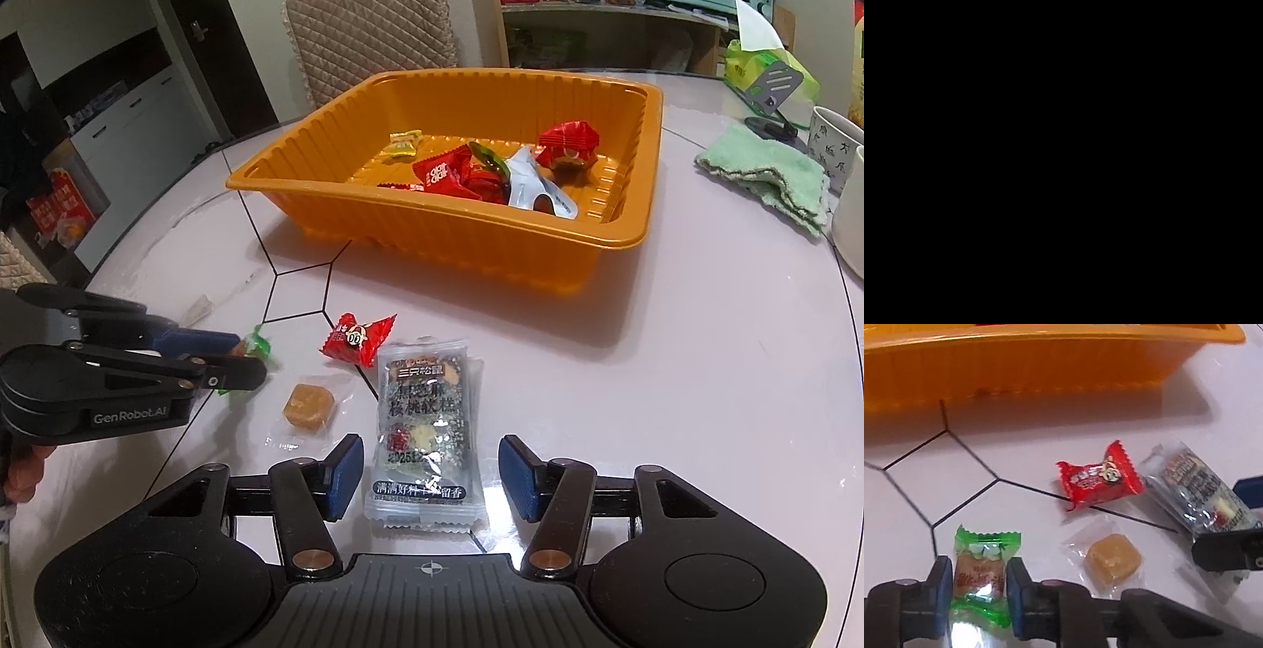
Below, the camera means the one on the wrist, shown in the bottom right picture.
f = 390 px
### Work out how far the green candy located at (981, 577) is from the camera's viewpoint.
About 15 cm.

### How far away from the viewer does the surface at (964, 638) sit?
About 16 cm.

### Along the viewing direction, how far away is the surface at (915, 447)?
About 21 cm.

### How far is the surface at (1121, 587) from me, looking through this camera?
About 19 cm.

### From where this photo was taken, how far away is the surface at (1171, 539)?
About 21 cm.

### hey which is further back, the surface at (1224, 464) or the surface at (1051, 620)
The surface at (1224, 464).

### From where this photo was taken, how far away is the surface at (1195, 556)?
About 18 cm.

